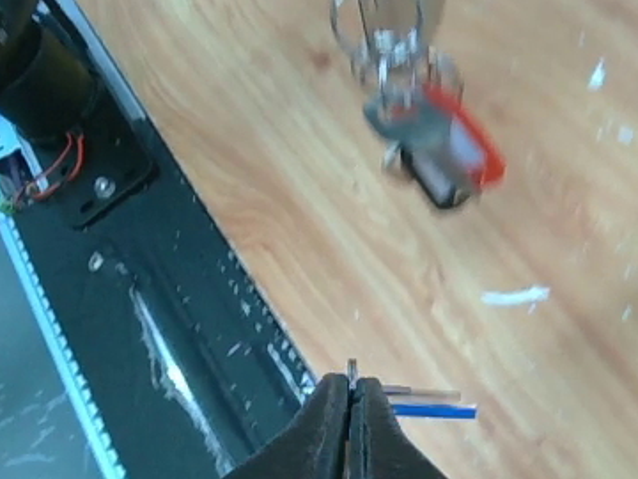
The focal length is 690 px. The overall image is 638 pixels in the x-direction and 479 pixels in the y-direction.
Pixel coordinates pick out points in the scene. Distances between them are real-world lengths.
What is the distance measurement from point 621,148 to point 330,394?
0.954 ft

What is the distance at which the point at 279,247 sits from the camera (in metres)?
0.412

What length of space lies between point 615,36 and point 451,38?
0.097m

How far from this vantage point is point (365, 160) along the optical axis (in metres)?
0.416

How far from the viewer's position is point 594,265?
0.338 metres

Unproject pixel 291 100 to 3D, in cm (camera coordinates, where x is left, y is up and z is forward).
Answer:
(1.7, 8.8, 45.6)

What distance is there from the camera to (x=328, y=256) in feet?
1.304

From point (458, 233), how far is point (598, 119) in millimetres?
99

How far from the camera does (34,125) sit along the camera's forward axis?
0.482 metres

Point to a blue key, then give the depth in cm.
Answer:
(445,412), 33.2 cm

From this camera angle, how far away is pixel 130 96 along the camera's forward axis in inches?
20.15

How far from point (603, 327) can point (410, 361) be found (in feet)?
0.322

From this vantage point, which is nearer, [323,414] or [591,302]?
[323,414]

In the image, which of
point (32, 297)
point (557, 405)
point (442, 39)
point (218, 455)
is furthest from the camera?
point (32, 297)

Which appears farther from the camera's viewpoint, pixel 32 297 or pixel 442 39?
pixel 32 297

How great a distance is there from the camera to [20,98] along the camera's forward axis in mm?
459

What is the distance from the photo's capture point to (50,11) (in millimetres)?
562

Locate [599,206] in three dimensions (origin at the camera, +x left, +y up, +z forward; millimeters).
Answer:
(-146, 17, 351)
